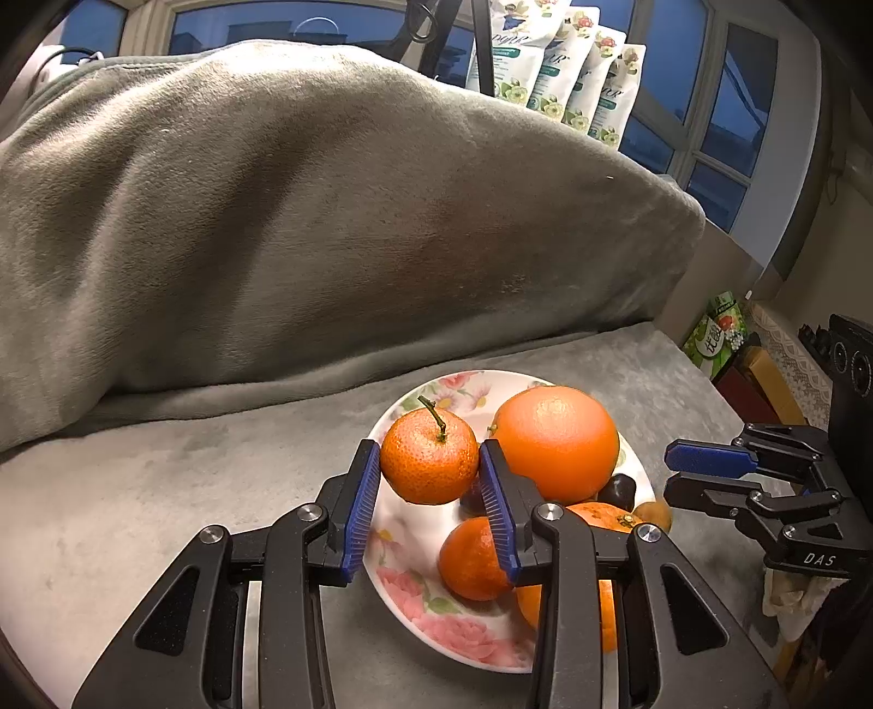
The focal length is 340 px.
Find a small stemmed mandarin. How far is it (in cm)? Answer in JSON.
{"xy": [429, 461], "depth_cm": 10.6}
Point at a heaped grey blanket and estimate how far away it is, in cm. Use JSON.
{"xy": [328, 218], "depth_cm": 14.8}
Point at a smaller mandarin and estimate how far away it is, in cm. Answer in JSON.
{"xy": [470, 557], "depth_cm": 12.2}
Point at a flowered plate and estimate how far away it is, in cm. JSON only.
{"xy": [399, 551], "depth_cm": 13.1}
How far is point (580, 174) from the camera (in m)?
0.191
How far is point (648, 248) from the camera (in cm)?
28.8
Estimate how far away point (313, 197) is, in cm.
13.9
